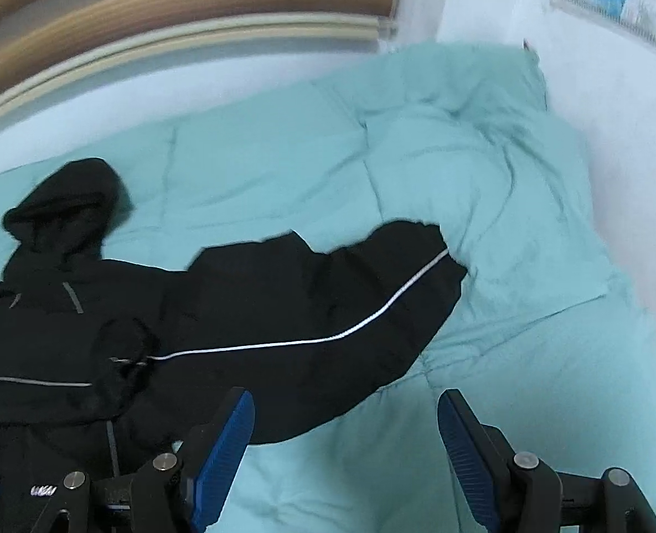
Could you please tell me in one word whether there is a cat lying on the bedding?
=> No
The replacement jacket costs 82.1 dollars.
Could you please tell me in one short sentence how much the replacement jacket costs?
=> The replacement jacket costs 82.1 dollars.
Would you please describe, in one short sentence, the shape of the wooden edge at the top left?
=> The wooden edge is curved, like an arc.
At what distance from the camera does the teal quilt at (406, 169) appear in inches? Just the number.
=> 19.1
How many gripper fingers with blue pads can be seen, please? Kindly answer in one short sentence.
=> There are two gripper fingers with blue pads.
